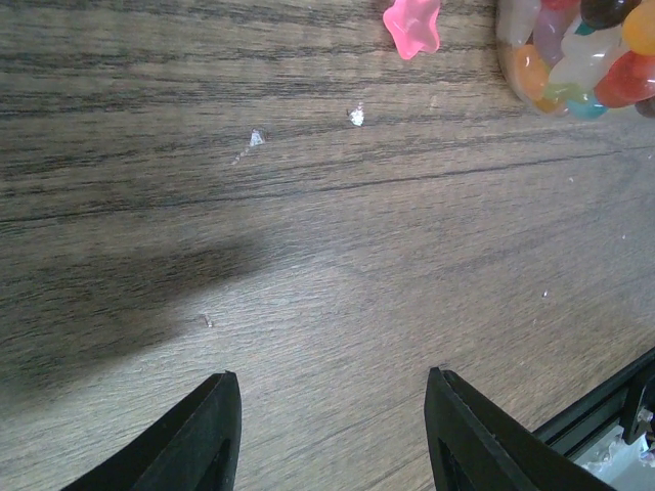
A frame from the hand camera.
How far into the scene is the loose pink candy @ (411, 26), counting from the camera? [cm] About 11.6 cm from the camera.
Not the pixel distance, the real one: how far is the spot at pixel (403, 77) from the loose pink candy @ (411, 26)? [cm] Close to 1.5 cm.
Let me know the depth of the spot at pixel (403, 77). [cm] I'd estimate 12.7 cm.
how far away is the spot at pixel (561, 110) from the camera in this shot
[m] I'd estimate 0.149 m.
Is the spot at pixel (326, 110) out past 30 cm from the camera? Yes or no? No
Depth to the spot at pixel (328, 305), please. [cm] Depth: 13.7 cm.
